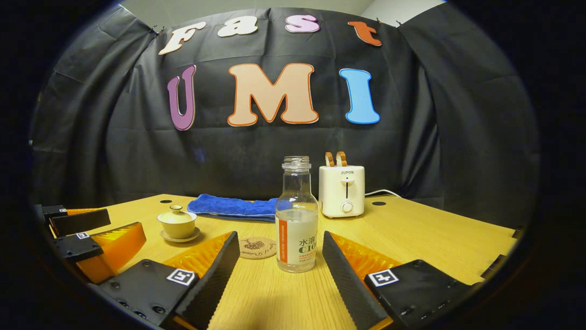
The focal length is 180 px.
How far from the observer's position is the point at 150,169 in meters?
0.609

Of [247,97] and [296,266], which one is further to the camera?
[247,97]

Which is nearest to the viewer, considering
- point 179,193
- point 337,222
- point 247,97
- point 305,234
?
point 305,234

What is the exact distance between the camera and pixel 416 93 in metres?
0.647

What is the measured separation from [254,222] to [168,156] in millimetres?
564

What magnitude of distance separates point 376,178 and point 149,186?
41.70 inches

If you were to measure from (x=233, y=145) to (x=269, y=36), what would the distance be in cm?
62.5

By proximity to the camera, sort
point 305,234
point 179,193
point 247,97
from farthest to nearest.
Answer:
point 179,193 → point 247,97 → point 305,234

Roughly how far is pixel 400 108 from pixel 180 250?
0.966 meters

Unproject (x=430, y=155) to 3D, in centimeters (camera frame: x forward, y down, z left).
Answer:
(66.5, -5.0, -70.1)

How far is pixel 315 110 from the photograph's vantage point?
0.618m

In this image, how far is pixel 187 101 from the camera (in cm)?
53.4

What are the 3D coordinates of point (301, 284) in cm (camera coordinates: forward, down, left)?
(19.1, 19.4, -1.5)

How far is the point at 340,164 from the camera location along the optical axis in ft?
1.830

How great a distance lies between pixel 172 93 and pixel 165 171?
0.423 metres

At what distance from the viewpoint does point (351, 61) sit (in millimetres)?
618

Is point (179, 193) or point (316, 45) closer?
point (316, 45)

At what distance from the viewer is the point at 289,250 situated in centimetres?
21.8

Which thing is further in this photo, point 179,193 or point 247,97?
point 179,193

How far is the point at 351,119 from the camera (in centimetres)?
63.1

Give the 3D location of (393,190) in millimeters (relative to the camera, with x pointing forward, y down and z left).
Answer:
(695, 137, -472)

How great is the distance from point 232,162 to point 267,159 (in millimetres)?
145

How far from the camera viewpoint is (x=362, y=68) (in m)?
0.625
